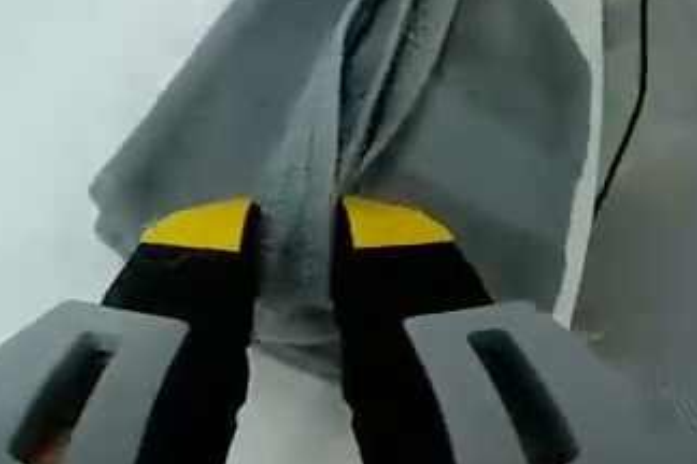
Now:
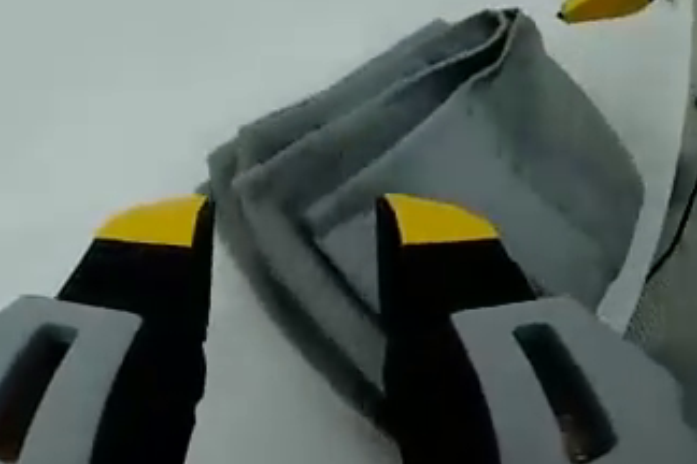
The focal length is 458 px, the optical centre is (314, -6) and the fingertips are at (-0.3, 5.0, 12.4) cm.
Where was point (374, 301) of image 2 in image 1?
[328, 297]
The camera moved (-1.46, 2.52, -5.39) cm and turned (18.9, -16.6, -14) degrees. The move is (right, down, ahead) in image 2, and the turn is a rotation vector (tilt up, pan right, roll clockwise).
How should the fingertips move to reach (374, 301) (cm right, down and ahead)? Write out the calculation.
Match in image 1: (328, 297)
Lens distortion: noticeable, but triangulation still works here
Corrected for the turn = (328, 297) rotated by (-18.9, 16.6, 14) degrees = (366, 616)
Shift in y = 616 - 301 = 315 px
Pixels from centre = 616 - (-6) = 622 px
Depth = (focal length * move down - pixels from centre * move ahead) / shift = (458 * 2.52 - 622 * (-5.39)) / 315 = (1154.16 - (-3352.58)) / 315 = 4506.74 / 315 = 14.3 cm
Right of the camera ~ 2.2 cm
Down from the camera ~ 11.6 cm
Offset = (right, down, depth) - fingertips = (2.2, 11.6, 14.3) - (-0.3, 5.0, 12.4) = (2.5, 6.6, 1.9) cm
Between the fingers? no
